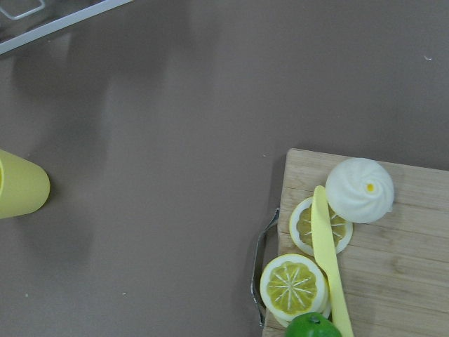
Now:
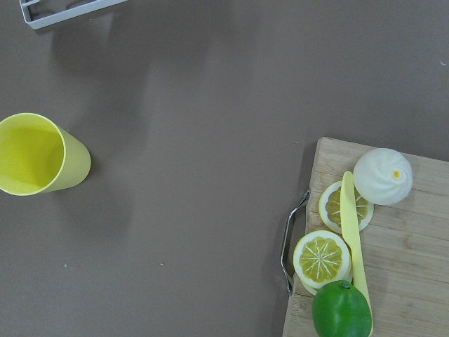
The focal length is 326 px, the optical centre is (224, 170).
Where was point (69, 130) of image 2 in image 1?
[27, 156]
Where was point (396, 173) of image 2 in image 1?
[369, 185]
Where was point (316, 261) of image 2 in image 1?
[286, 289]
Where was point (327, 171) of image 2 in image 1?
[298, 186]
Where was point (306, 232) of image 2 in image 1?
[276, 256]
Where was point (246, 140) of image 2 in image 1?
[210, 156]
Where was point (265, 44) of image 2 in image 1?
[228, 52]
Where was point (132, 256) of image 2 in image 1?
[91, 287]
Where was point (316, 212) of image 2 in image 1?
[287, 233]
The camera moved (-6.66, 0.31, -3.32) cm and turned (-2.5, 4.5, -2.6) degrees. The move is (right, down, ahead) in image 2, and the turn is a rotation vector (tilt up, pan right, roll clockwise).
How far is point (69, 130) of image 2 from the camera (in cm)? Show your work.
Same point in image 1: (27, 156)
Lens distortion: small
Corrected for the turn = (27, 156) rotated by (2.5, -4.5, 2.6) degrees = (-9, 131)
Parallax in x = -9 - 69 = -78 px
Pixels from centre = -9 - 224 = -233 px
Depth = (focal length · move right - pixels from centre · move ahead) / parallax = (326 · (-6.66) - (-233) · (-3.32)) / (-78) = (-2171.16 - 773.56) / (-78) = -2944.72 / (-78) = 37.8 cm
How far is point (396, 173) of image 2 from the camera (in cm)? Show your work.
Same point in image 1: (369, 185)
Lens distortion: small
Corrected for the turn = (369, 185) rotated by (2.5, -4.5, 2.6) degrees = (339, 176)
Parallax in x = 339 - 396 = -57 px
Pixels from centre = 339 - 224 = 115 px
Depth = (focal length · move right - pixels from centre · move ahead) / parallax = (326 · (-6.66) - 115 · (-3.32)) / (-57) = (-2171.16 - (-381.8)) / (-57) = -1789.36 / (-57) = 31.4 cm
